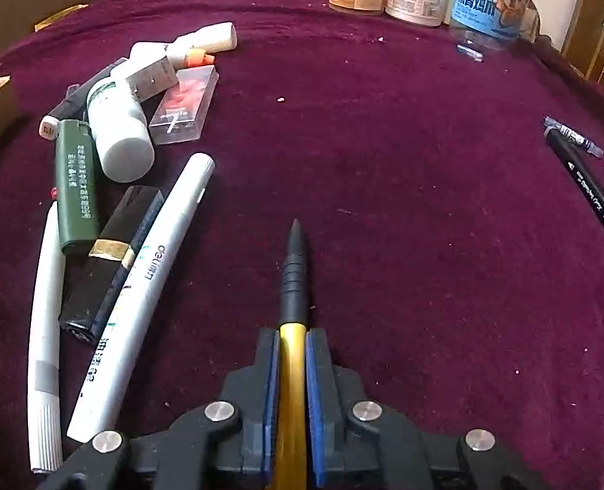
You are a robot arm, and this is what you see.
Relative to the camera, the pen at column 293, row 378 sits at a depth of 4.3 inches.
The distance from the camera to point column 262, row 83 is 10.2 inches.
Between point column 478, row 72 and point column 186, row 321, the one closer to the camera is point column 186, row 321.
